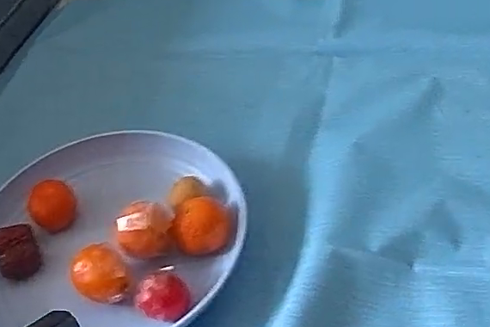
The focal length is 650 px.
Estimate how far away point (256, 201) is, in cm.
43.9
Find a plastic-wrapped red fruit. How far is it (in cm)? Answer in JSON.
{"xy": [165, 298], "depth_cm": 36.0}
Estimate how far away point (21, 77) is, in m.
0.561
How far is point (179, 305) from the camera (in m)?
0.363
